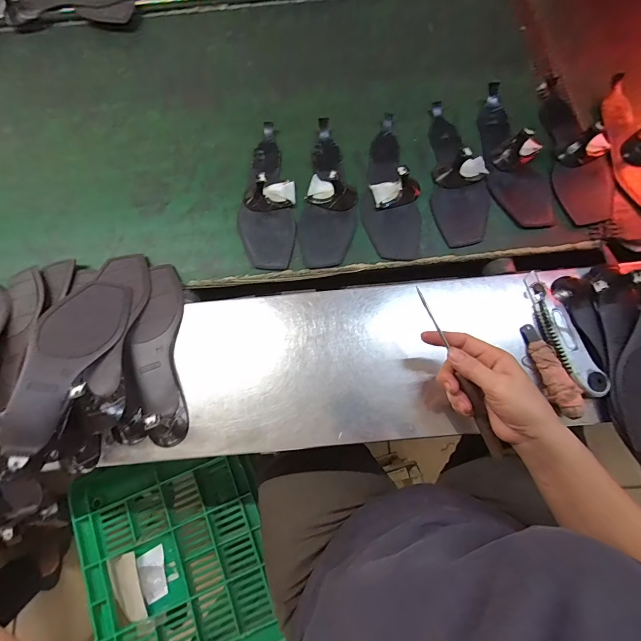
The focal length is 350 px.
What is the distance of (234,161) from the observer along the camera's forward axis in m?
0.555

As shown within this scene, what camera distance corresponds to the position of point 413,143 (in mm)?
561

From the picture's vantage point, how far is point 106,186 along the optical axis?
556mm

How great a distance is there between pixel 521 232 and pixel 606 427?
0.274 m

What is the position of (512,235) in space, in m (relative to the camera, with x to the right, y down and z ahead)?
(0.280, -0.123, 0.503)

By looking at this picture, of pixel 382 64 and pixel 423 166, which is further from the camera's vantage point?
pixel 382 64

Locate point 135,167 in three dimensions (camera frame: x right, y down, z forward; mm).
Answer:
(-301, -248, 561)

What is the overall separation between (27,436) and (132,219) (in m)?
0.331

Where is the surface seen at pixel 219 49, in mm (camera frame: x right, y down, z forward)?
(-186, -498, 636)

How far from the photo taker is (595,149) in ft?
1.736

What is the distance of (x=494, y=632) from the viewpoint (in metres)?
0.197

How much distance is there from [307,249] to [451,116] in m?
0.326

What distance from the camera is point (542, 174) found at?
0.537m

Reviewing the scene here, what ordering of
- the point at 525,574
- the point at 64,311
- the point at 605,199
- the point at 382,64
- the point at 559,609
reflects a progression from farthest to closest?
the point at 382,64, the point at 605,199, the point at 64,311, the point at 525,574, the point at 559,609

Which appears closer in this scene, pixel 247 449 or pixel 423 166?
pixel 247 449

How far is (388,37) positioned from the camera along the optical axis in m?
0.633

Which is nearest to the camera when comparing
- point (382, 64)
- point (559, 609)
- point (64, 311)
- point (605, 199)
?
point (559, 609)

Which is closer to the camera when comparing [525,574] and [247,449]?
[525,574]

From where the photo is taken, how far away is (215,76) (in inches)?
24.16

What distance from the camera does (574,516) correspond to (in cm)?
32.8

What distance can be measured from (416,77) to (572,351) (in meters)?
0.514

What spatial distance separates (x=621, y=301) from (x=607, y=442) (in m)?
0.175

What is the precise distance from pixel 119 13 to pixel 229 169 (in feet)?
1.394
